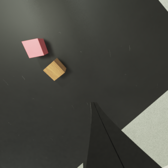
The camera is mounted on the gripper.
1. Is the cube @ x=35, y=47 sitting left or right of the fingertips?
left
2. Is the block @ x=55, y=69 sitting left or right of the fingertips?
left
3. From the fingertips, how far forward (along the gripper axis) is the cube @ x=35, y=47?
about 55 millimetres
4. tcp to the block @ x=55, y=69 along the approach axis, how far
about 68 millimetres
